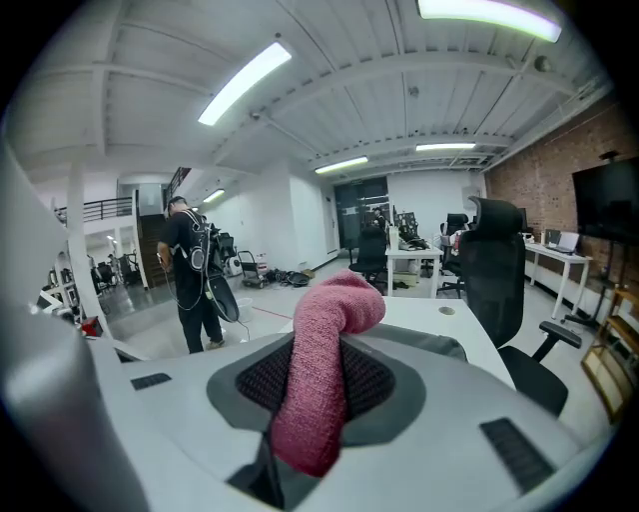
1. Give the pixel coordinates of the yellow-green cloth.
Not in this picture.
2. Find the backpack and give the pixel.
(x=429, y=345)
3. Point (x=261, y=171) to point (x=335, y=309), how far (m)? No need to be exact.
4.2
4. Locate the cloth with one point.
(x=319, y=371)
